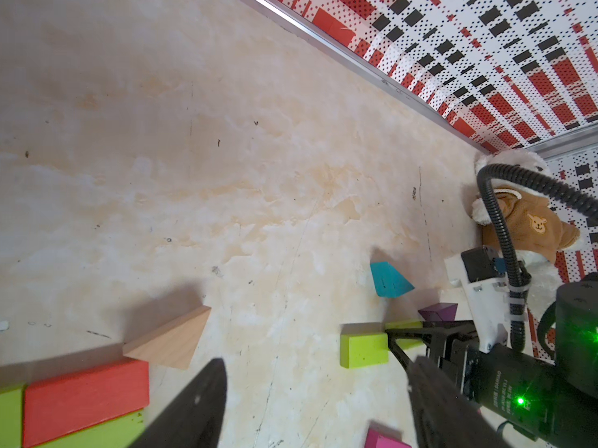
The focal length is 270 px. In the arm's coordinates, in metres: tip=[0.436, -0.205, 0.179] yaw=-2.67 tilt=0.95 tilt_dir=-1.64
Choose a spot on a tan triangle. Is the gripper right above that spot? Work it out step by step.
Tan triangle: at (166, 346)
Spot straight below the gripper: (200, 337)
Gap right in the picture ≈ -0.028 m
Gap up in the picture ≈ -0.002 m
Picture right, in the arm's axes = (cos(yaw), sin(yaw)) = (cos(-2.67), sin(-2.67)) = (-0.891, -0.454)
Picture up, in the arm's axes = (-sin(yaw), cos(yaw)) = (0.454, -0.891)
Move = gap right × picture right + gap up × picture up = -0.028 × (-0.891, -0.454) + (-0.002) × (0.454, -0.891) = (0.024, 0.014) m
Goal = tip + move = (0.436, -0.205) + (0.024, 0.014) = (0.460, -0.191) m
Distance to move = √(0.024² + 0.014²) = 0.028 m
Lined up (within 0.02 m)? 0.028 ≥ 0.02, so no
